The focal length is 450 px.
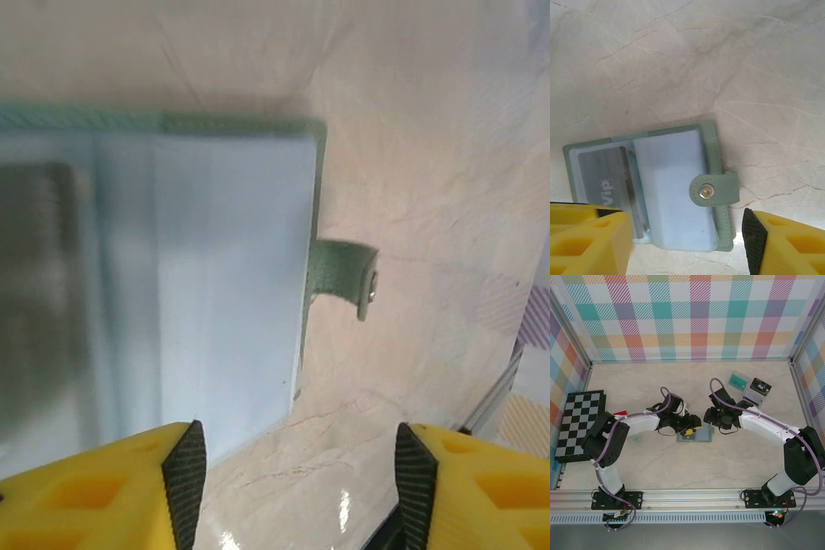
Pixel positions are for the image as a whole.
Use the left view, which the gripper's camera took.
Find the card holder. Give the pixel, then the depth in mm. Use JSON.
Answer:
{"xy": [212, 264], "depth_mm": 122}

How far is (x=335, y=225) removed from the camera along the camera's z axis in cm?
17.5

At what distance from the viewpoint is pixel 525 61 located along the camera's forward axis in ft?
0.911

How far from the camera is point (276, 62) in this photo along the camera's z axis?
128 mm

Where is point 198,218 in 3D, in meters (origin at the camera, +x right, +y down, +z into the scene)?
(-0.019, -0.014, 0.115)

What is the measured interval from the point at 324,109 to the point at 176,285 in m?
0.079

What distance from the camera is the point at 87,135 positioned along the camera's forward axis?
0.092 meters

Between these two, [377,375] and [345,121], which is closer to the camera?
[345,121]

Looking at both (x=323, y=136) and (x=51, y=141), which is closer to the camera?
(x=51, y=141)

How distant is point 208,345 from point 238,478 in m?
0.079

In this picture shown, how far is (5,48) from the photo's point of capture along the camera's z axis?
81 mm

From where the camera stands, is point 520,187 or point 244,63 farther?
point 520,187

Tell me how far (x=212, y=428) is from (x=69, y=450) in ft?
0.151

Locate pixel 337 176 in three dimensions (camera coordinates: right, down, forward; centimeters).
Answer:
(2.3, -3.7, 16.6)

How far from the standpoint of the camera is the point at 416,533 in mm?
78

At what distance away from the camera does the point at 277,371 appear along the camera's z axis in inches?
6.21

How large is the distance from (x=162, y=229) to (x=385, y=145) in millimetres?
113

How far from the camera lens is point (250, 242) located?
130 mm
